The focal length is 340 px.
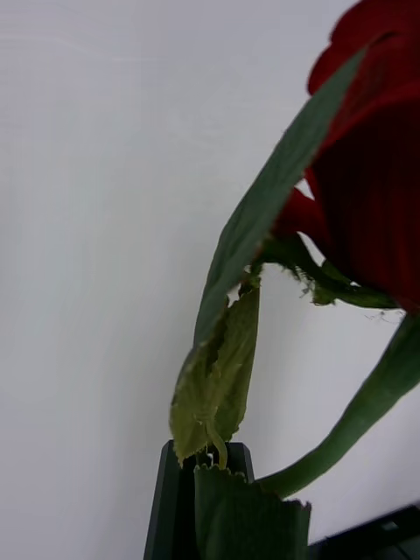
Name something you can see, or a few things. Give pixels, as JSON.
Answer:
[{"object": "green stem", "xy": [349, 429]}, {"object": "leaf", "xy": [219, 385]}, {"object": "red bloom", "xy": [373, 175]}]

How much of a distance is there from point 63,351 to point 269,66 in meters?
0.249

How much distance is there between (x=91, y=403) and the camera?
24.3 cm

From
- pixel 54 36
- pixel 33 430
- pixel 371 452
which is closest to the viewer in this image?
pixel 54 36

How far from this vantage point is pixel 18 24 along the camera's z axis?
185mm

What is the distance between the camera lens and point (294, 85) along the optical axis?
0.259 meters

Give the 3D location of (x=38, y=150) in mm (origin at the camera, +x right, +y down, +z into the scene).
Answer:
(-99, -77, 200)

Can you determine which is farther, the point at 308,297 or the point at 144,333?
the point at 308,297

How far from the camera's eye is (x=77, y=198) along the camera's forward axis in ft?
0.701

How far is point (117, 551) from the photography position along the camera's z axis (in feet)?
0.904

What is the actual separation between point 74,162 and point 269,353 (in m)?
0.212

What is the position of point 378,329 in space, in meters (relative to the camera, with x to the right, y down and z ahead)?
(0.175, 0.051, 0.350)

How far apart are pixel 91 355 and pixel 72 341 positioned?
0.055ft

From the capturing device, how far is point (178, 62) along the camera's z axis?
222 millimetres

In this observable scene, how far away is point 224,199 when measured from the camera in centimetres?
25.4

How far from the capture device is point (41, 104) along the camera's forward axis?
0.196 meters

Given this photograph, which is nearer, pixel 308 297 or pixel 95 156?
pixel 95 156

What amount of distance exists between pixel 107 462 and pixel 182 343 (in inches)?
4.16
